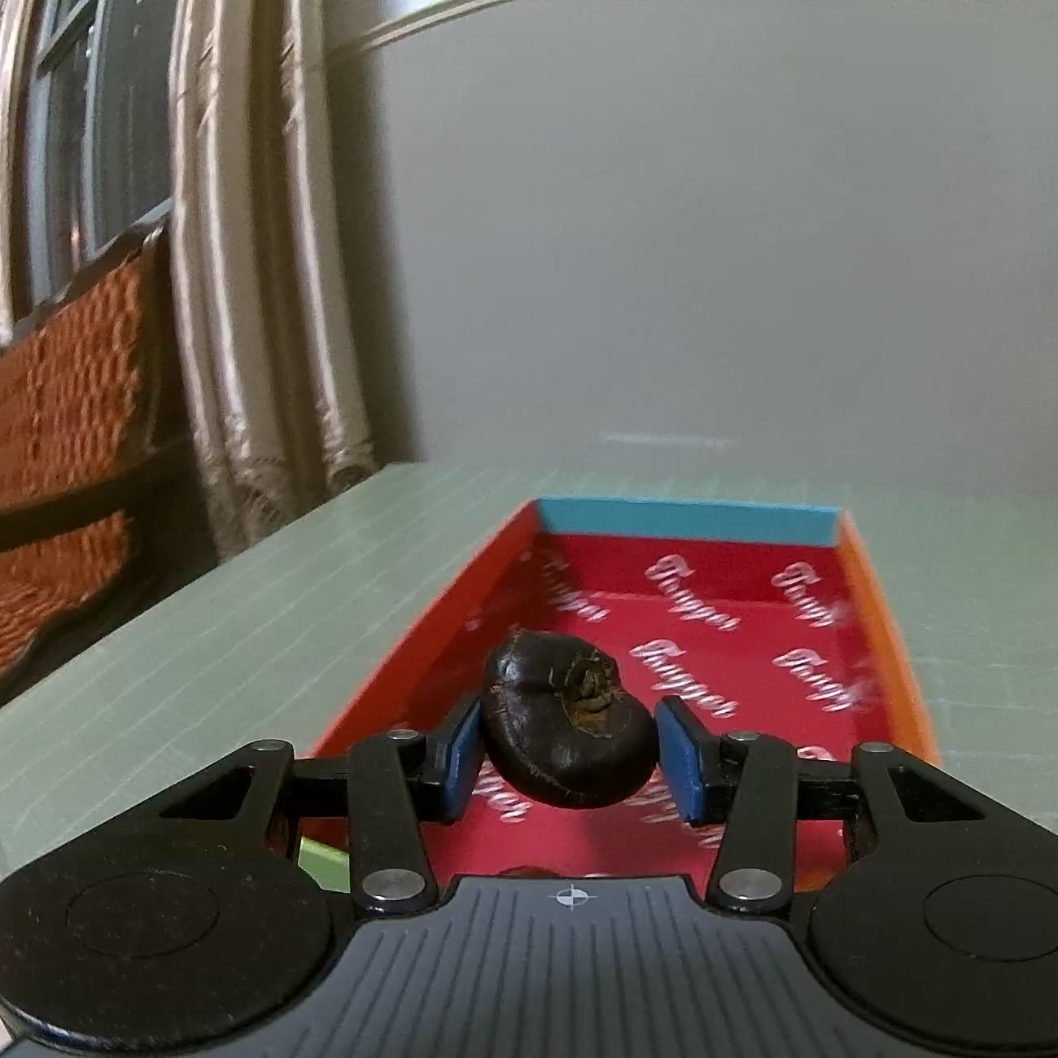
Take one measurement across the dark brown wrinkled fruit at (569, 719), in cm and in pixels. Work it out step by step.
Real size ≈ 3.8 cm
Edges: (482, 719), (652, 719)
Apparent size = 652 − 482 = 170 px
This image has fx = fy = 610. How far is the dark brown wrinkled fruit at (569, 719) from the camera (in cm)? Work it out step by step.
Distance = focal length × real size ÷ apparent size = 610 × 3.8 ÷ 170 = 13.6 cm
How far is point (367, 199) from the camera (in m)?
0.617
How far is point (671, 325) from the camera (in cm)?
55.8
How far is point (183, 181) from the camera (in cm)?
49.6
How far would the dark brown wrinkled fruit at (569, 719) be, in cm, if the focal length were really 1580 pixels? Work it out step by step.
Distance = focal length × real size ÷ apparent size = 1580 × 3.8 ÷ 170 = 35.3 cm
